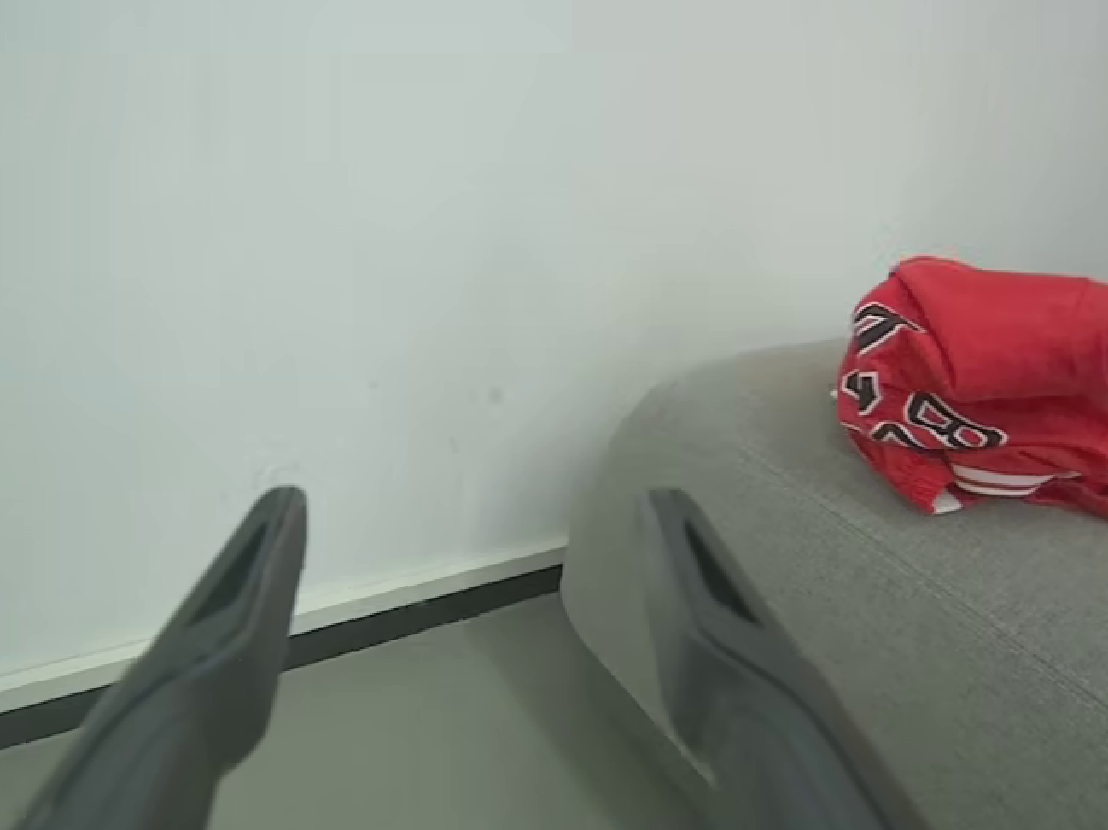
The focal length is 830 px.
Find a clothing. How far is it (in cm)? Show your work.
Pixel: (1018, 379)
Opposite edges: (1009, 497), (1040, 274)
Span in the image = sqrt((1040 - 1009)**2 + (497 - 274)**2) = 225 px
Actual span ~ 12.2 cm
Distance from the camera = focal length * actual span / span in the image = 830 * 12.2 / 225 = 45.0 cm
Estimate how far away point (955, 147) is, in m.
0.829
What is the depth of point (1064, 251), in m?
1.041
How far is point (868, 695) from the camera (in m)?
0.461
